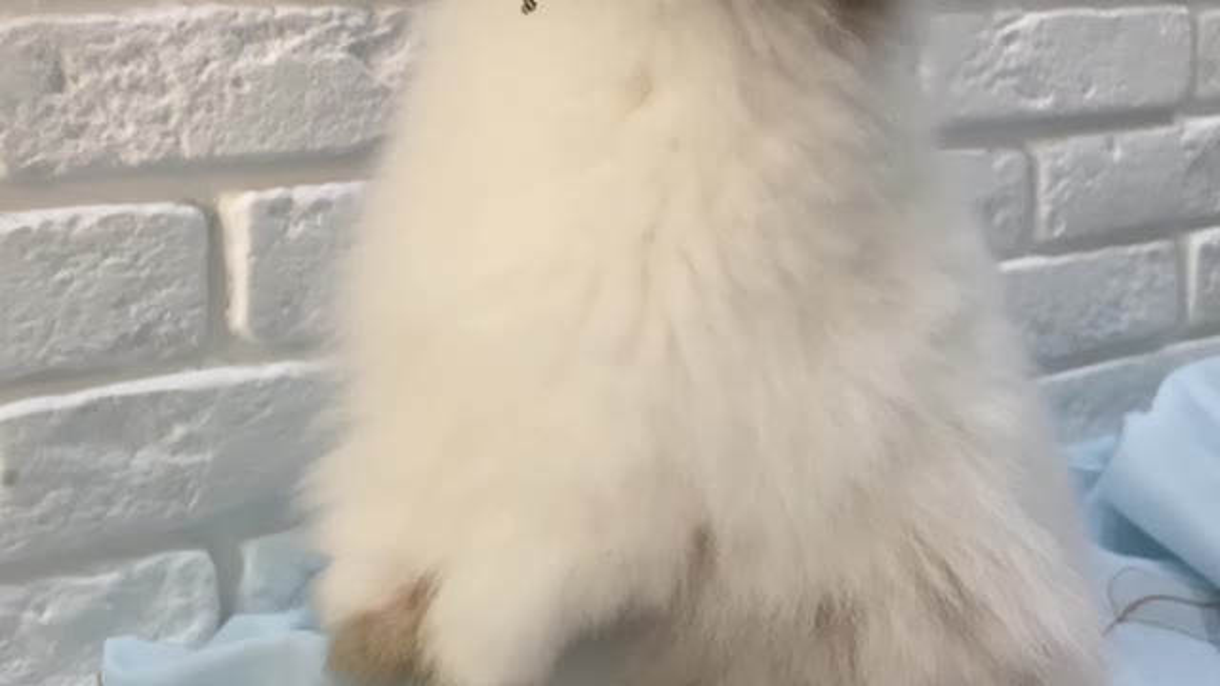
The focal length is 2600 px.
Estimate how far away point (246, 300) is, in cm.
133.4
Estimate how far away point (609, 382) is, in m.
1.007
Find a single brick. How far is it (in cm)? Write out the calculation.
Pixel: (1058, 61)
Endpoints: (927, 69), (1190, 54)
Span in the image = sqrt((1190 - 927)^2 + (69 - 54)^2) = 263 px
True span ≈ 16.0 cm
Distance = focal length * true span / span in the image = 2600 * 16.0 / 263 = 158.2 cm
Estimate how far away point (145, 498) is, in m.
1.320
